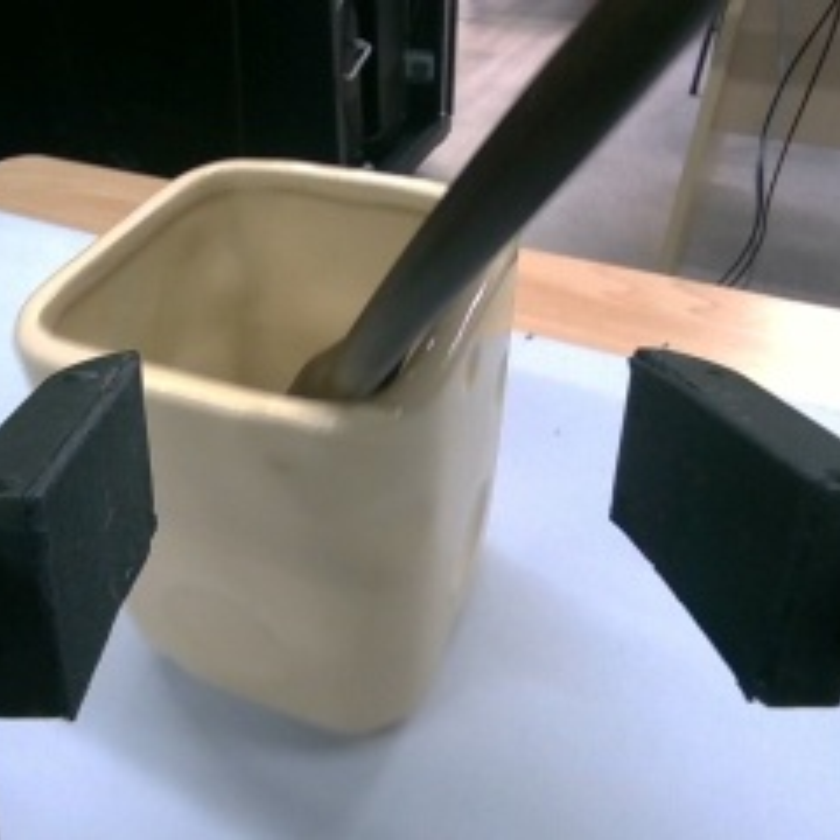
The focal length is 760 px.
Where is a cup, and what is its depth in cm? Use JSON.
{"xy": [292, 526], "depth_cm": 13.0}
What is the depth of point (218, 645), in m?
0.175
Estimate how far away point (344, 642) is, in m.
0.155
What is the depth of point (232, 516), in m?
0.134
